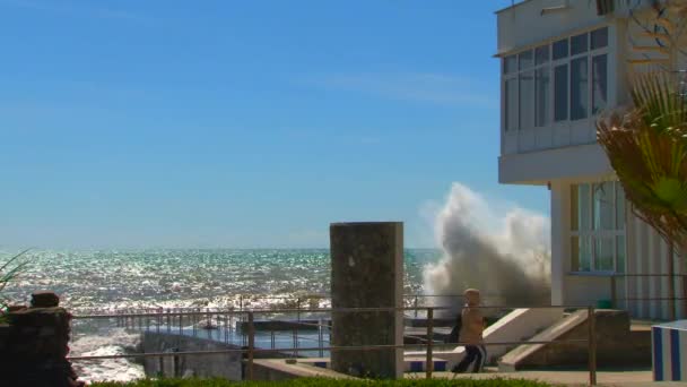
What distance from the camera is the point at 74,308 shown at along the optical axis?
72.9 metres

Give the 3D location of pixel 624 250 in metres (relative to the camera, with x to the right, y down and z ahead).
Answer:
(6.22, 1.26, 25.23)

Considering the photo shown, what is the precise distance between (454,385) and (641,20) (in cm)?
1386

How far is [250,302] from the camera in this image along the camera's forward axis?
67.0 meters

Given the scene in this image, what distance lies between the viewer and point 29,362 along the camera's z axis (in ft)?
34.9

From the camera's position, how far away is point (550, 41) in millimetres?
26562

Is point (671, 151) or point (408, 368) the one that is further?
point (408, 368)

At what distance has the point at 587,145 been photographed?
2516cm

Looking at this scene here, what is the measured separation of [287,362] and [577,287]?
11577 millimetres

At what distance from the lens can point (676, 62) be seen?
22.2 m

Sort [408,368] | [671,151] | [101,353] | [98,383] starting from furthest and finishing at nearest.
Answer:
[101,353], [408,368], [98,383], [671,151]

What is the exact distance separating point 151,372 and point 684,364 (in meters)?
25.8

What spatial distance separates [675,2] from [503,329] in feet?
22.7

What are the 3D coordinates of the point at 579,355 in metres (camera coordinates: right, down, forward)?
(4.05, 2.79, 19.61)

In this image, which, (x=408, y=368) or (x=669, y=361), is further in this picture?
(x=408, y=368)

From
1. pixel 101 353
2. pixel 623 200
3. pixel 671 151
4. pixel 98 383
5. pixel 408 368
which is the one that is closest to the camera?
pixel 671 151

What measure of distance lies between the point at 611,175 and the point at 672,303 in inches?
140

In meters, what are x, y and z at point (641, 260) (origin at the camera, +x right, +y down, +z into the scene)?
(6.42, 1.45, 24.59)

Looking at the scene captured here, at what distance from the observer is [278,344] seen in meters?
27.2

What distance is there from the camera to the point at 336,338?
1566 cm

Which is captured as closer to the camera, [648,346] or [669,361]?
[669,361]

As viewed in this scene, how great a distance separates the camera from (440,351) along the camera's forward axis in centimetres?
2191

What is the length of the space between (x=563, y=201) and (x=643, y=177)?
17040 millimetres
